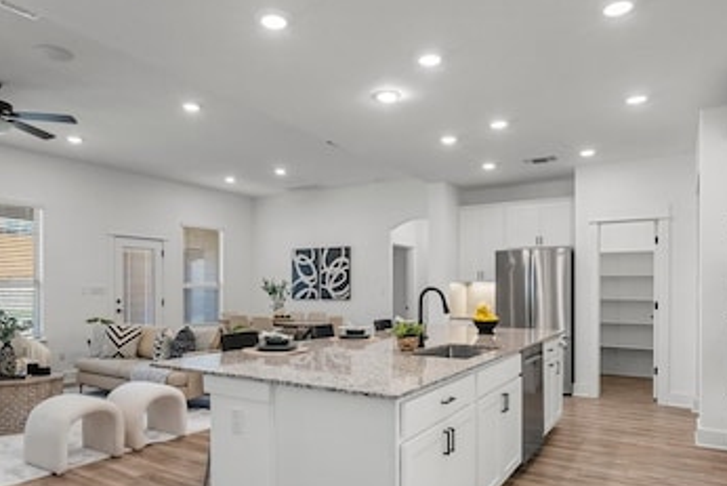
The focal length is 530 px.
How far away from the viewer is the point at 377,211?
27.8 ft

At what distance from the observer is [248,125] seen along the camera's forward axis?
5622mm

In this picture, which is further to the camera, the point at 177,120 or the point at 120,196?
the point at 120,196

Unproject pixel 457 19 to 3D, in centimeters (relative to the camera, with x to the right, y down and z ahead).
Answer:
(51, -120, 301)

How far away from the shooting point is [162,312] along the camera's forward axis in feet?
26.5

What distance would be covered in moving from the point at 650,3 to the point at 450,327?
9.32ft

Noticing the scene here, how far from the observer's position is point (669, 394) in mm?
5591

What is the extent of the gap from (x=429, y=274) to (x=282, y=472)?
5.29 m

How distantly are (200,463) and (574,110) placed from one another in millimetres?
4044

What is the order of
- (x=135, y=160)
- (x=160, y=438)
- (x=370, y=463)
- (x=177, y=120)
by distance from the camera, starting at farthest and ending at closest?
(x=135, y=160)
(x=177, y=120)
(x=160, y=438)
(x=370, y=463)

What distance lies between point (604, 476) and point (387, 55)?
3114 mm

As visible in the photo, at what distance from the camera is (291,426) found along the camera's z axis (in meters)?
2.22

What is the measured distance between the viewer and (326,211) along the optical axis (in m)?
8.95

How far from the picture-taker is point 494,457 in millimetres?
2986

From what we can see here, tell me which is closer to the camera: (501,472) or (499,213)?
(501,472)

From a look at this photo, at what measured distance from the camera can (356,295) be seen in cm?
852

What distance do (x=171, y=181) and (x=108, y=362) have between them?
3296mm

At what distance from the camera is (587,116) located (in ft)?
15.2

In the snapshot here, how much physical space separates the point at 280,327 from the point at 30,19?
5.00 metres

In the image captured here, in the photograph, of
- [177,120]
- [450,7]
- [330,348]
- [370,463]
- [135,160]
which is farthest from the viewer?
[135,160]

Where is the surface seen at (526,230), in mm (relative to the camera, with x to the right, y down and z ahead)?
(2152, -134, 7058)

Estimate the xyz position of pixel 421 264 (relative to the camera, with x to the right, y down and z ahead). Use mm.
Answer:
(864, 351, 7970)

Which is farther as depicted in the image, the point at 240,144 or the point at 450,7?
the point at 240,144
